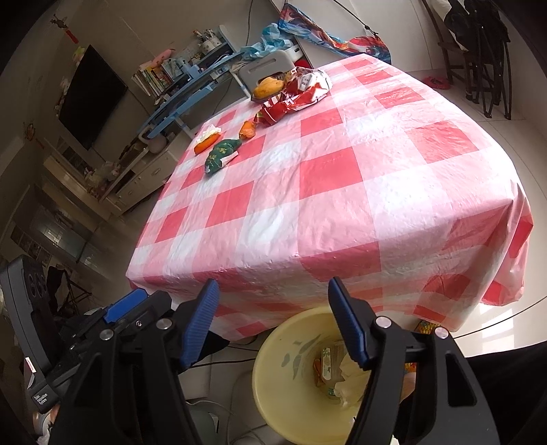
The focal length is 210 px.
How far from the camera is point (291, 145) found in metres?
0.241

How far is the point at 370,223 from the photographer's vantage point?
0.130 metres

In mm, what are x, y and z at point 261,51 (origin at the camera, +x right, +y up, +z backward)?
(-65, 1000, -866)

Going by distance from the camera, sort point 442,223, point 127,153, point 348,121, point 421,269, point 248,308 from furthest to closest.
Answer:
point 127,153, point 248,308, point 348,121, point 421,269, point 442,223

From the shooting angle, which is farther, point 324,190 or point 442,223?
point 324,190

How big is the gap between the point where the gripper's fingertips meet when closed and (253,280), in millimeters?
59

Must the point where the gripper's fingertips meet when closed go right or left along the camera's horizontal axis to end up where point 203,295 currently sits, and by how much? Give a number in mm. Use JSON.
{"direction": "left", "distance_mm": 35}

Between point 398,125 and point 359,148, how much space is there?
0.055 metres

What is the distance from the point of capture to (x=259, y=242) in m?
0.173

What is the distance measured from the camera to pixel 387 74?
240mm

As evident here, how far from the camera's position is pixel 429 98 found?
0.161m

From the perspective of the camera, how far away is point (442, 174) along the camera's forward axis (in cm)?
11.4

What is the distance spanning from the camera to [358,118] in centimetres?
20.4

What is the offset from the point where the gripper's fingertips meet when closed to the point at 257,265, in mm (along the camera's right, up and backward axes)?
(-13, 8, -36)

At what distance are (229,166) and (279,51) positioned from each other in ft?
3.385

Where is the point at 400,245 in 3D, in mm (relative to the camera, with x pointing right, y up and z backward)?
(86, -10, -124)

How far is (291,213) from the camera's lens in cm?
17.4

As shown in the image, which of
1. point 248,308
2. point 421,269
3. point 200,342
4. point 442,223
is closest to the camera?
point 200,342

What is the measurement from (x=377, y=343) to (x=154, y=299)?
0.509 ft

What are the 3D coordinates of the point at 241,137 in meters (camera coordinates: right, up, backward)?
(-0.051, 0.150, -0.319)

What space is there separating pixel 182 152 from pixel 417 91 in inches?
66.29

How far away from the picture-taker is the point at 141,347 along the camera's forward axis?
6.1 cm

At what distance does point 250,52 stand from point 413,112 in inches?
47.63

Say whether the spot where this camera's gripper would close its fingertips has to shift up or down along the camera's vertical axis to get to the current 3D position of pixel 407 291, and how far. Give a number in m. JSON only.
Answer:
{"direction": "down", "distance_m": 0.039}

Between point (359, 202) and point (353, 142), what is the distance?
0.081 metres

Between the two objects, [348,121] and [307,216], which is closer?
[307,216]

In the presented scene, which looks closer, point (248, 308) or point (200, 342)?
point (200, 342)
